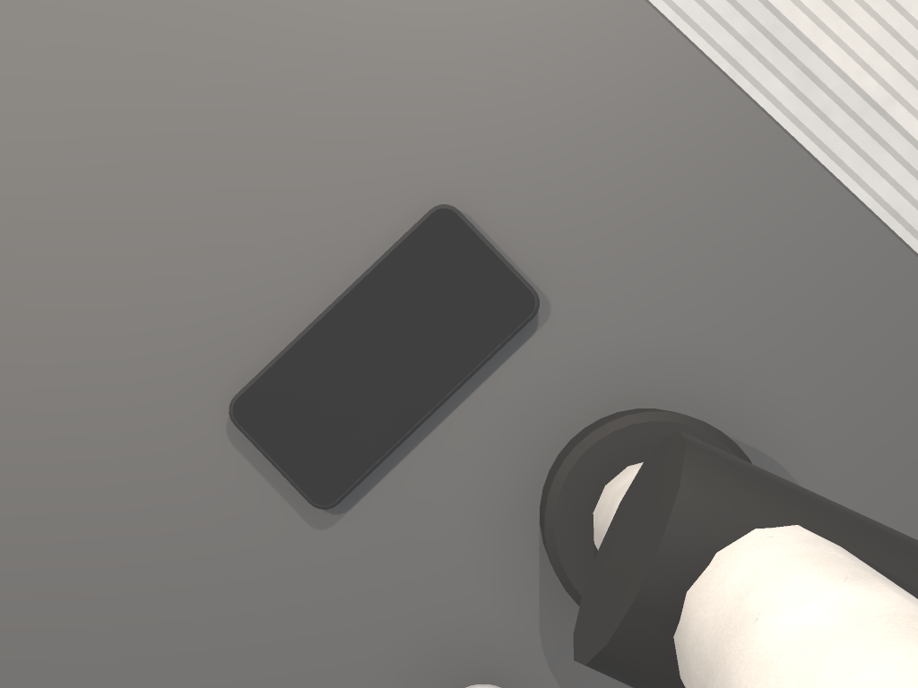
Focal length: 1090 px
How far away from the viewer does the phone located at column 384, row 356 sit?
=> 498 mm or so.
Estimate depth: the spot at column 762, row 452.
=> Maybe 506 mm.
Say the depth of the spot at column 347, row 340.
=> 498 mm.
